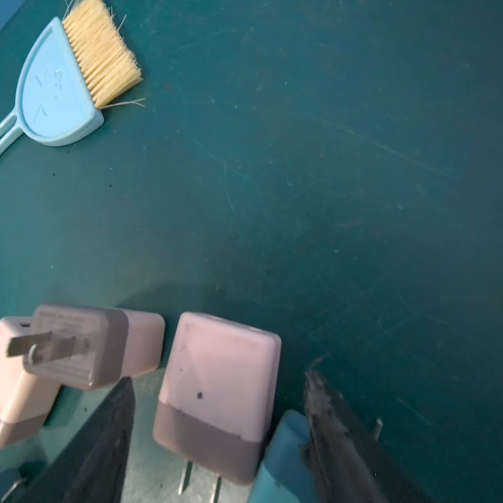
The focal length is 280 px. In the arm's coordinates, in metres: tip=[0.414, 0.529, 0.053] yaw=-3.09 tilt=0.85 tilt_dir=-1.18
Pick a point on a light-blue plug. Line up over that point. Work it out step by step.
Light-blue plug: pixel (284, 457)
Where the gripper would land: (214, 399)
Gap right in the picture ≈ 0.021 m
Gap up in the picture ≈ -0.014 m
Picture right, in the arm's axes = (cos(yaw), sin(yaw)) = (cos(-3.09), sin(-3.09)) = (-0.999, -0.052)
Picture up, in the arm's axes = (-sin(yaw), cos(yaw)) = (0.052, -0.999)
Move = gap right · picture right + gap up · picture up = 0.021 · (-0.999, -0.052) + (-0.014) · (0.052, -0.999) = (-0.022, 0.013) m
Goal = tip + move = (0.414, 0.529) + (-0.022, 0.013) = (0.392, 0.542) m
Distance to move = √((-0.022)² + 0.013²) = 0.026 m
Lined up to begin with (within 0.02 m)? 0.026 ≥ 0.02, so no
